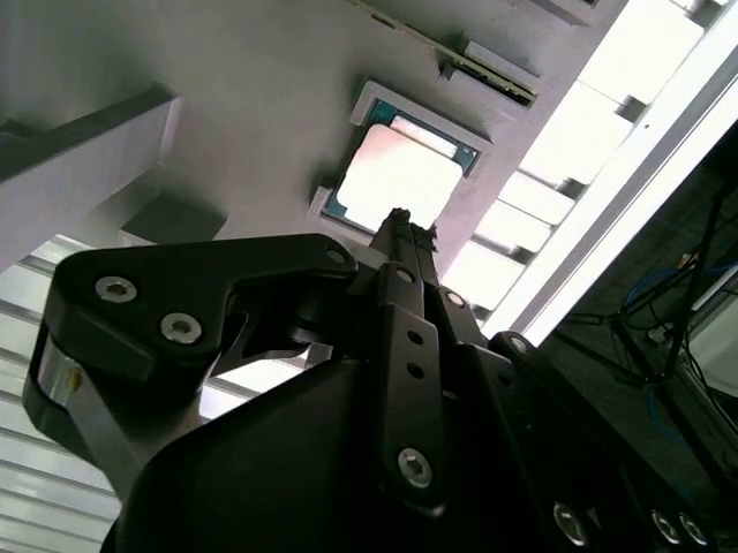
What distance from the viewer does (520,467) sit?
7.1 centimetres

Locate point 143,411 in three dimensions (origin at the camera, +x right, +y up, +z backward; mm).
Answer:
(-34, -21, -68)

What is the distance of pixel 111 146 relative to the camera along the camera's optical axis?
15.2 cm

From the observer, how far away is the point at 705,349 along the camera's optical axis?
3.699ft

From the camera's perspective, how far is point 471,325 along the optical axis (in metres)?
0.118

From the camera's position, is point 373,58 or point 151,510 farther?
point 373,58

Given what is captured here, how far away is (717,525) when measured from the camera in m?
1.723

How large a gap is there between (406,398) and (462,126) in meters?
0.145

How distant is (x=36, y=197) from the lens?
0.400 ft

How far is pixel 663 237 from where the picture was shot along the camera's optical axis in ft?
3.706

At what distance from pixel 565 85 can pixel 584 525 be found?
6.61 inches

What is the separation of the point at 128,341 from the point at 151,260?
2.1 centimetres

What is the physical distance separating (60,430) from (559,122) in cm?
20.2

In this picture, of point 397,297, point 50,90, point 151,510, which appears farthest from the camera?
point 50,90

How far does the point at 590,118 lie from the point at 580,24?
4.7cm

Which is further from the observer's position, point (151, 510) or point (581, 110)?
point (581, 110)

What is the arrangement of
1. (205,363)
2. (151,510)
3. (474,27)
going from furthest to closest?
(474,27), (205,363), (151,510)

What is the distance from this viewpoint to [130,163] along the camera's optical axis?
0.570 ft

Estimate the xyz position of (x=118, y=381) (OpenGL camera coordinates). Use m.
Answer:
(-0.038, -0.017, -0.070)

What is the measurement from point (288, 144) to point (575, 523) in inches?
6.91

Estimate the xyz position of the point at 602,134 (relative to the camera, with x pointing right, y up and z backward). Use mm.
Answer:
(103, 61, -198)

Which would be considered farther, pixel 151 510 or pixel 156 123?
pixel 156 123

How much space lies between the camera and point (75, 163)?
0.135m
